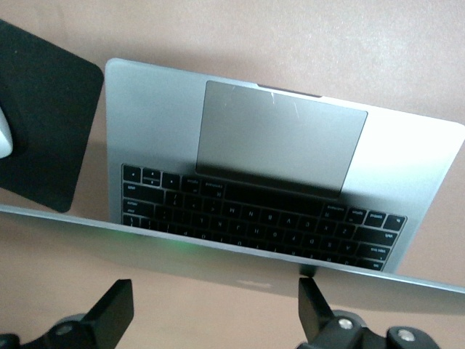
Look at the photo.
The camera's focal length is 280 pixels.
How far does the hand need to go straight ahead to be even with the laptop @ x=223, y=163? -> approximately 0.098 m
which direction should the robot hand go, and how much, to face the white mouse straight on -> 0.197 m left, then 0.093 m up
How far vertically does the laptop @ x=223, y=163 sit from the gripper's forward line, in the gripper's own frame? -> 0.066 m up
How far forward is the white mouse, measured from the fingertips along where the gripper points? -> approximately 0.096 m
